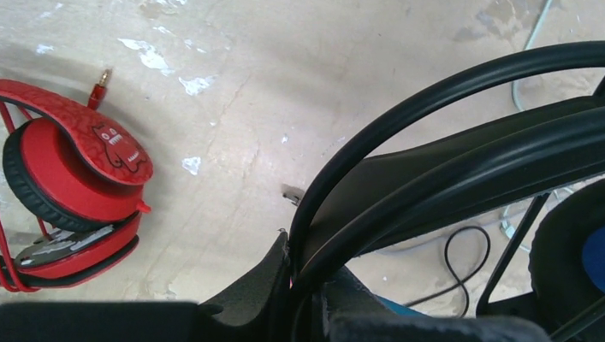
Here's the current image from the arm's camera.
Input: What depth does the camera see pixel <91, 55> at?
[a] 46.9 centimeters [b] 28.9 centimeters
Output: [b]
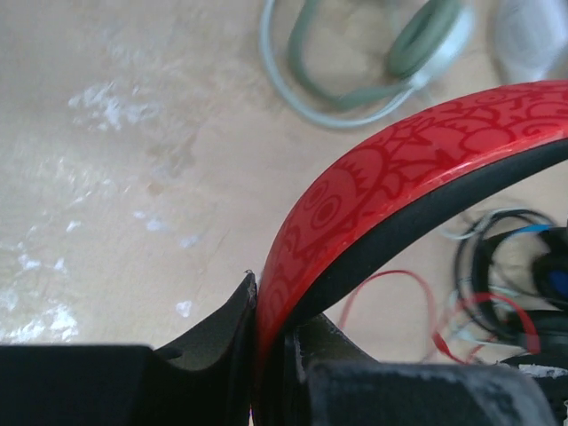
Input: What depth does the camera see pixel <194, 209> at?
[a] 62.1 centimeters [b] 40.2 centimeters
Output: [b]
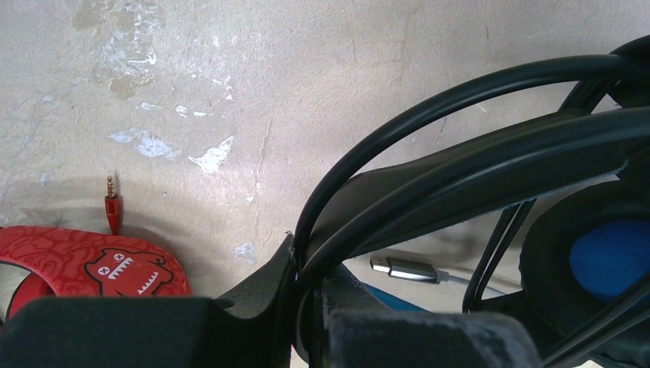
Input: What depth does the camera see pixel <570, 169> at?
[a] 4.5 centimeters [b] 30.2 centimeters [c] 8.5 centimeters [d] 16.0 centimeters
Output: [c]
